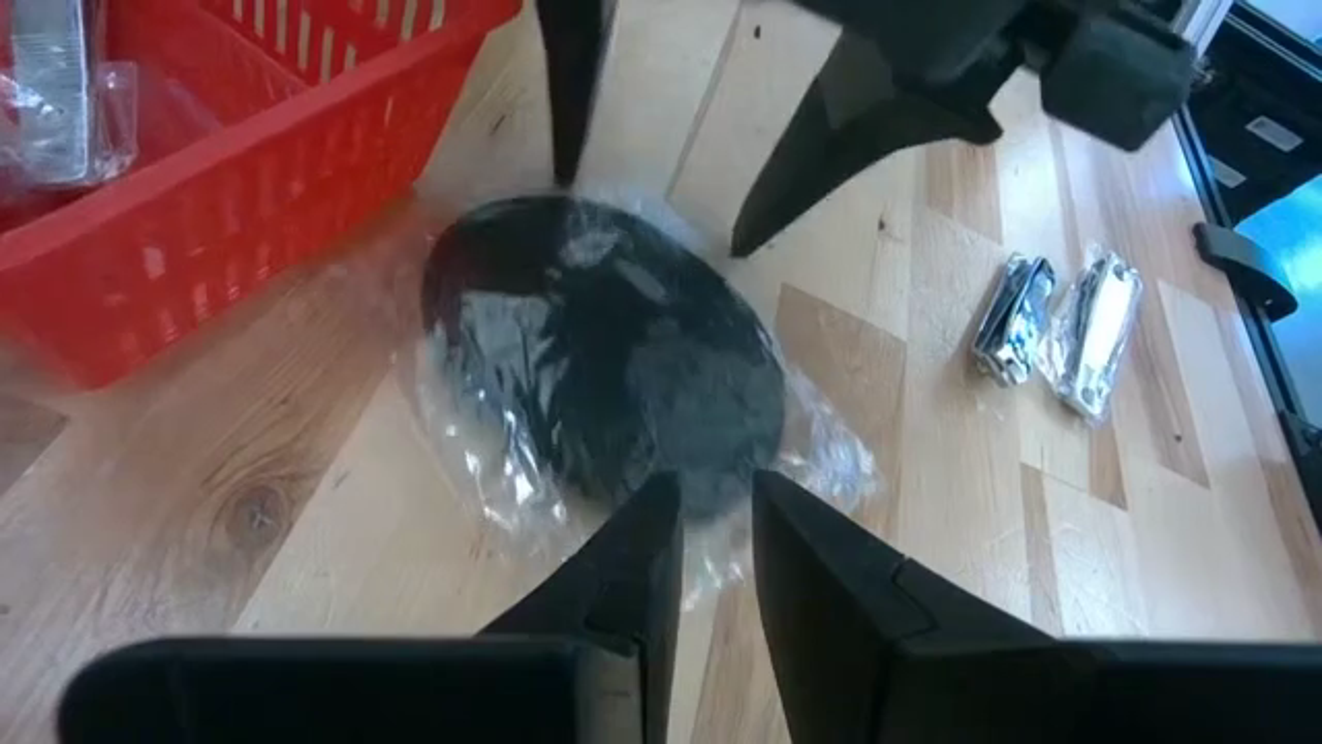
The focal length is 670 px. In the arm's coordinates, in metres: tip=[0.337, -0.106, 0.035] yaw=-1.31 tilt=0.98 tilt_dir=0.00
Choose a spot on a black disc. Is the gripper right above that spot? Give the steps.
Black disc: pixel (608, 344)
Where the gripper would land: (635, 576)
Gap right in the image ≈ -0.012 m
Gap up in the image ≈ 0.054 m
Image right, in the arm's axes = (cos(yaw), sin(yaw)) = (cos(-1.31), sin(-1.31)) = (0.258, -0.966)
Image up, in the arm's axes = (-sin(yaw), cos(yaw)) = (0.966, 0.258)
Move = gap right * image right + gap up * image up = -0.012 * (0.258, -0.966) + 0.054 * (0.966, 0.258) = (0.049, 0.026) m
Goal = tip + move = (0.337, -0.106) + (0.049, 0.026) = (0.386, -0.080) m
Distance to move = sqrt(0.049^2 + 0.026^2) = 0.055 m
Lined up (within 0.02 m)? 0.055 >= 0.02, so no
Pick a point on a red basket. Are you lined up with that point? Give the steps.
Red basket: pixel (319, 166)
Where the gripper would land: (635, 576)
Gap right in the image ≈ -0.076 m
Gap up in the image ≈ 0.056 m
Image right, in the arm's axes = (cos(yaw), sin(yaw)) = (cos(-1.31), sin(-1.31)) = (0.258, -0.966)
Image up, in the arm's axes = (-sin(yaw), cos(yaw)) = (0.966, 0.258)
Move = gap right * image right + gap up * image up = -0.076 * (0.258, -0.966) + 0.056 * (0.966, 0.258) = (0.034, 0.088) m
Goal = tip + move = (0.337, -0.106) + (0.034, 0.088) = (0.371, -0.018) m
Distance to move = sqrt(0.034^2 + 0.088^2) = 0.094 m
Lined up (within 0.02 m)? 0.094 >= 0.02, so no
